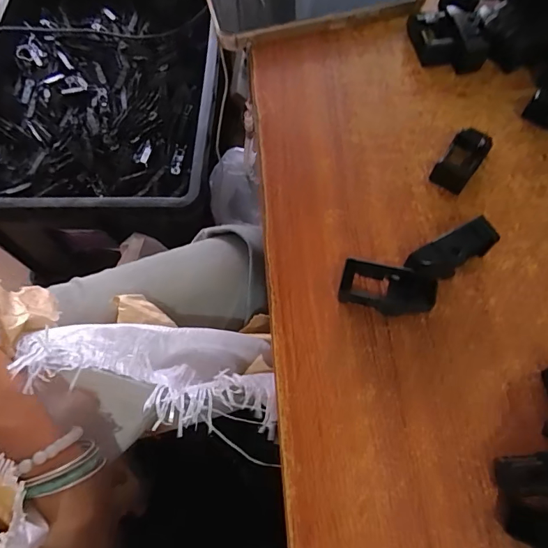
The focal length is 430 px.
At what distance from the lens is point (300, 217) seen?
0.27 metres

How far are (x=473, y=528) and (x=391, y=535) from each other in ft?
0.12

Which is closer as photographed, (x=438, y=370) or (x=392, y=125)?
(x=438, y=370)

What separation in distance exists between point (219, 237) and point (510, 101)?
0.27 metres

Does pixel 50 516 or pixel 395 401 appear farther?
pixel 50 516

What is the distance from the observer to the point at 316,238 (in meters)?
0.26

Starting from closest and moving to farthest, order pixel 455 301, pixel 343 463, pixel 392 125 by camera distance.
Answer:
pixel 343 463, pixel 455 301, pixel 392 125

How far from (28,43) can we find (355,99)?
0.80 m

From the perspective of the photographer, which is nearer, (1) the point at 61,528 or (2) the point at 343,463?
(2) the point at 343,463

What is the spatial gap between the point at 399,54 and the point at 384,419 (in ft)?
0.87

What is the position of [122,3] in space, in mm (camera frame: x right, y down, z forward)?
(-325, -581, 926)

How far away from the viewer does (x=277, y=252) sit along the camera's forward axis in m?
0.26

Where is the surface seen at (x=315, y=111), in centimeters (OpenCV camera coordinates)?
(2.9, -11.4, 30.4)

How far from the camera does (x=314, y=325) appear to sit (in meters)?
0.24

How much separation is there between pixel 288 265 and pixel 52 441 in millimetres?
188

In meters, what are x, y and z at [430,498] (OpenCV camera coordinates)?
(0.074, 0.106, 0.203)

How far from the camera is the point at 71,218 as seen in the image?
2.119ft

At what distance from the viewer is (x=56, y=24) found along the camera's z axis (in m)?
0.86

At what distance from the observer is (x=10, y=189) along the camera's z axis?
708mm

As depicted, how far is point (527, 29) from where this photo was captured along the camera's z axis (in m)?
0.30

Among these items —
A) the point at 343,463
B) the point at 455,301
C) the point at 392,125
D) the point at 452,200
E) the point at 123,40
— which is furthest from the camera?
the point at 123,40

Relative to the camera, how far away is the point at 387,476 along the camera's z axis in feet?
0.68

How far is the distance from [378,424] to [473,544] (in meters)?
0.06
